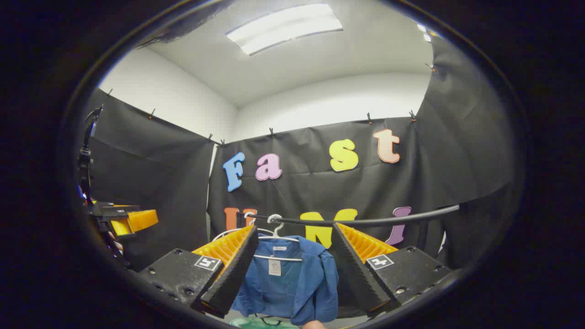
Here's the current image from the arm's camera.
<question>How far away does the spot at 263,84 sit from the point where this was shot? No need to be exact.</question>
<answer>approx. 84 in</answer>
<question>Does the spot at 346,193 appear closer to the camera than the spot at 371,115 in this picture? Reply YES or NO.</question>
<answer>YES</answer>
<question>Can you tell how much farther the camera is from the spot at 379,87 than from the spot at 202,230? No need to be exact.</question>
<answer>approx. 29 in</answer>
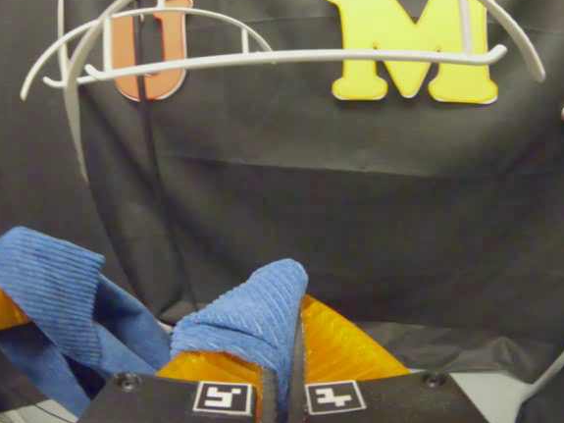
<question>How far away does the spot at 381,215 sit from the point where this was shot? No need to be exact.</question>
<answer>approx. 28 in</answer>
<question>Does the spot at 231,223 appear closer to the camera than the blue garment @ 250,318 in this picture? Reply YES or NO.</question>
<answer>NO</answer>
